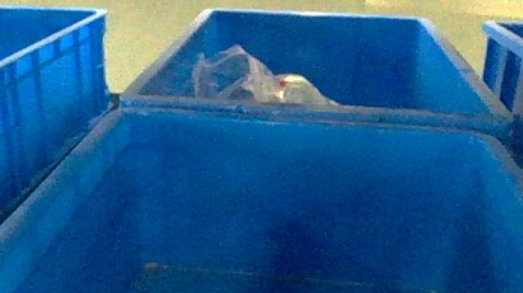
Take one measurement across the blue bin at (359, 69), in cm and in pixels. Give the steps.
True size: about 35.0 cm
Opposite edges: (165, 52), (479, 81)
Apparent size = sqrt((479 - 165)^2 + (81 - 52)^2) = 315 px
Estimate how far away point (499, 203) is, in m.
0.428
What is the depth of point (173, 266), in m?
0.579
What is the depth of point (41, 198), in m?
0.374
